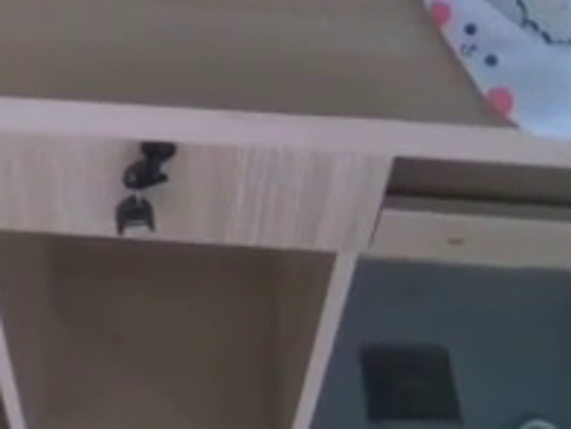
Input: Range to point (447, 169)?
Output: about 611 millimeters
Input: How far does the camera sit from point (543, 262)?
Output: about 646 millimeters
Input: I'd like to know the distance between point (447, 169) and point (39, 79).
Output: about 260 millimeters
Input: How far is point (39, 79) from where the picture was taken?
Output: about 504 millimeters
Input: If you measured straight from point (256, 189) to point (160, 143) with a ruler, what would you get?
Output: about 72 millimeters
Input: please estimate depth for point (160, 143)
Output: about 532 millimeters
Input: Work out how far point (33, 155) is from the camera's viewpoint.
Output: about 538 millimeters
Input: How much is the distance from point (33, 155) to point (543, 262)?
Output: about 335 millimeters
